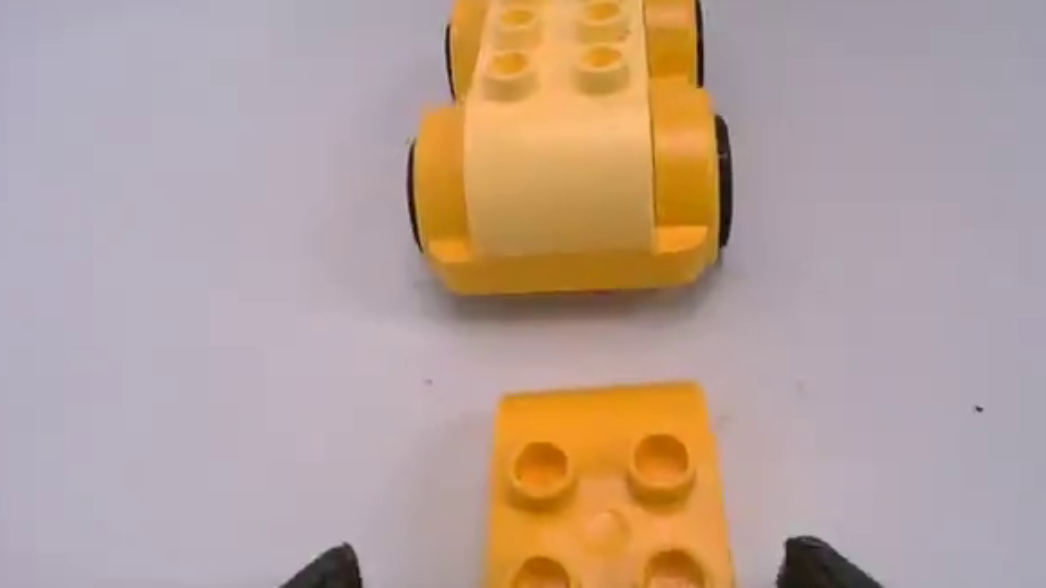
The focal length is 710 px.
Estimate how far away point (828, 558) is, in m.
0.08
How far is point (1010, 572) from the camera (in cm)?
10.4
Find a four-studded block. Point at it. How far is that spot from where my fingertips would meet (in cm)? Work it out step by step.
Where the fingertips would meet: at (574, 579), depth ~ 9.5 cm
Four-studded block: at (605, 538), depth ~ 9.0 cm
Ahead = object depth - fingertip depth = 9.0 - 9.5 = -0.5 cm
Right of the fingertips ~ 0.4 cm
Down from the fingertips ~ -0.7 cm
Straight-line distance = sqrt(ahead**2 + right**2 + down**2) = sqrt((-0.5)**2 + 0.4**2 + (-0.7)**2) = 0.9 cm
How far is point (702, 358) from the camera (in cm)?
13.3
